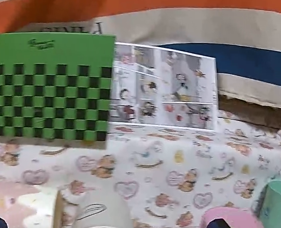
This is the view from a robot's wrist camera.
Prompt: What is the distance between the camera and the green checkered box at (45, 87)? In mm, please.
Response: 260 millimeters

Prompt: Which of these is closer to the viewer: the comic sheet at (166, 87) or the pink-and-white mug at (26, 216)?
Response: the pink-and-white mug

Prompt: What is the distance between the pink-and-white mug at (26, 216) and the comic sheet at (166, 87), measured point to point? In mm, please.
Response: 321 millimeters

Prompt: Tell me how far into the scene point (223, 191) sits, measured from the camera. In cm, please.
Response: 36.2 centimeters

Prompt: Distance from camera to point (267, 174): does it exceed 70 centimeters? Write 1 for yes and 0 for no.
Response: 0

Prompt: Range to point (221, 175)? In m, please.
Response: 0.356 meters

